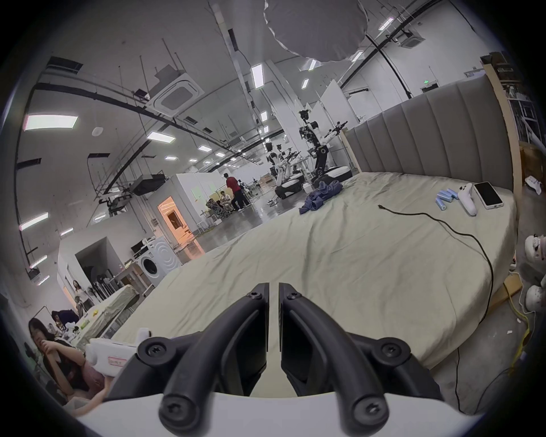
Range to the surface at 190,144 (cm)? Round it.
~725 cm.

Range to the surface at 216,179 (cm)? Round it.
~811 cm.

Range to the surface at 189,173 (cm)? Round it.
~777 cm.

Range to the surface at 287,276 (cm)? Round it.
~48 cm.

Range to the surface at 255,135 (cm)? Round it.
~799 cm.

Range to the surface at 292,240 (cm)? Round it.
~70 cm.

